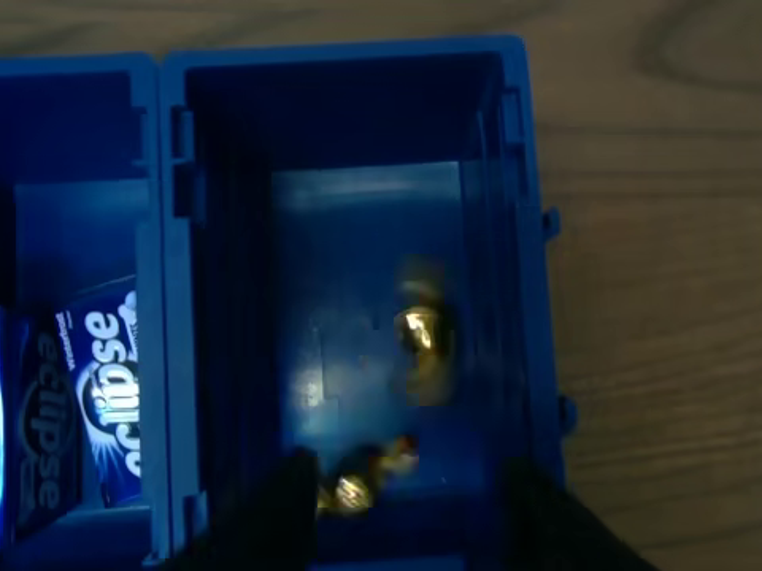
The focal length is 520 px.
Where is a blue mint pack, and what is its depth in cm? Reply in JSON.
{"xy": [96, 322], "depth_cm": 19.1}
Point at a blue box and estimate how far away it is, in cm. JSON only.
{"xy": [240, 173], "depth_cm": 18.0}
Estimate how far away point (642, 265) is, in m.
0.23
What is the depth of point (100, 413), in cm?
18.8
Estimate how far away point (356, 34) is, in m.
0.23
